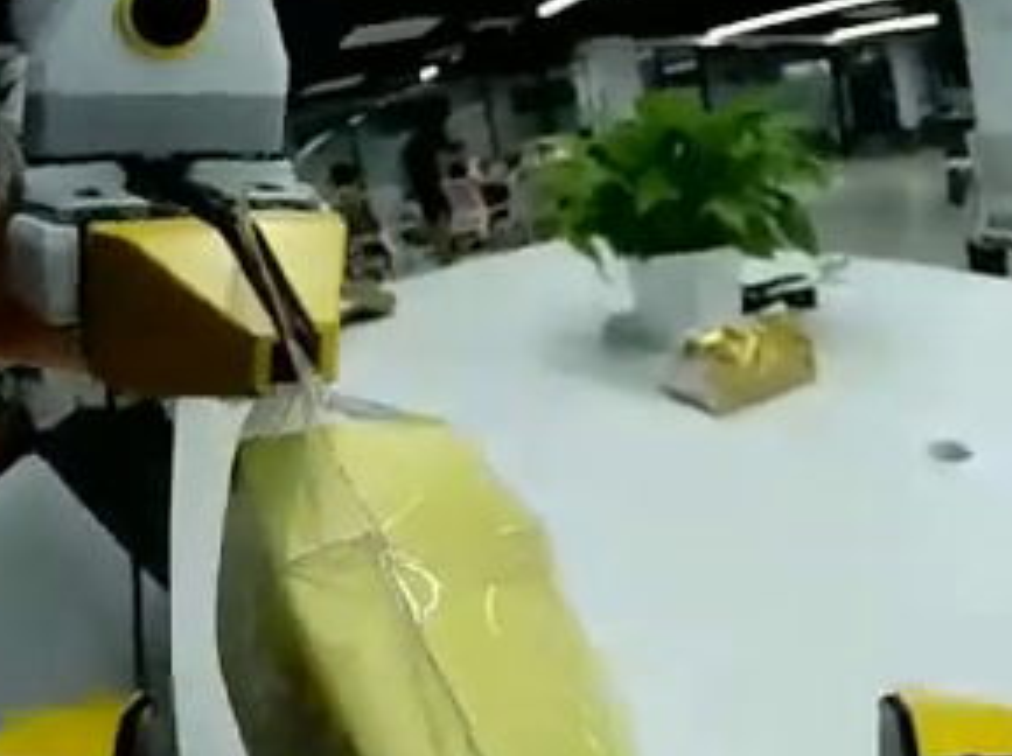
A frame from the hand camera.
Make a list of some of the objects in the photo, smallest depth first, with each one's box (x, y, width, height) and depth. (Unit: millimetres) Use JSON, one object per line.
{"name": "gold foil snack package", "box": [662, 315, 157, 101], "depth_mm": 710}
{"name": "green potted plant", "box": [546, 91, 284, 255], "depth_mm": 823}
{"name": "white office chair", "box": [445, 175, 49, 73], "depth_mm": 5416}

